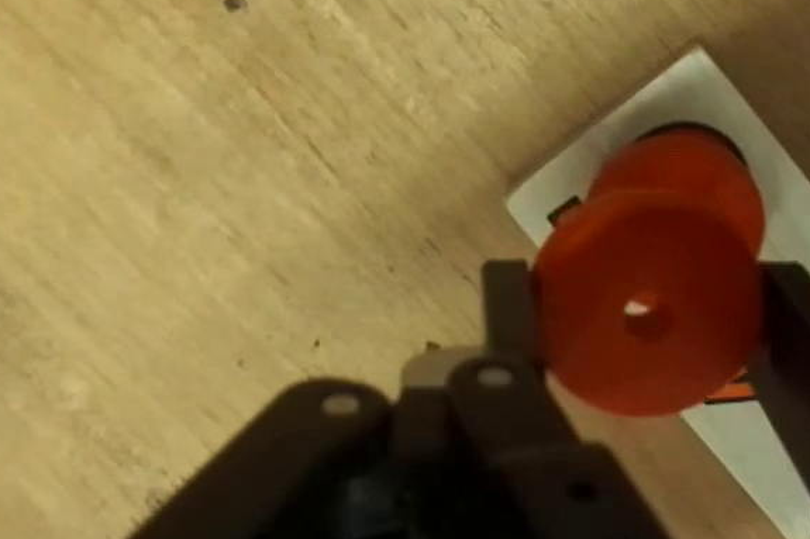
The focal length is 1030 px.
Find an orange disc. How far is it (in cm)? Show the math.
Position in the image: (638, 246)
Edge pixels: (533, 270), (759, 270)
Apparent span = 759 − 533 = 226 px
True span ≈ 3.5 cm
Distance = focal length × true span / apparent span = 1030 × 3.5 / 226 = 16.0 cm
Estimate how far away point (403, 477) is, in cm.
11.6
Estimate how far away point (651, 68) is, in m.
0.226
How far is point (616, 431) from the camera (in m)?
0.248
